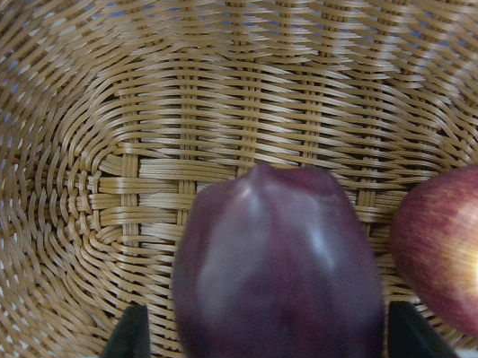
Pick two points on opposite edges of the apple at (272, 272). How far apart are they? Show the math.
Physical span ≈ 7.7 cm
Endpoints: (172, 272), (378, 272)
Span in pixels = 378 - 172 = 206 px
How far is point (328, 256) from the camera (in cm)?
14.0
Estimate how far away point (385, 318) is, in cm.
15.3
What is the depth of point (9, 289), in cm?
20.6
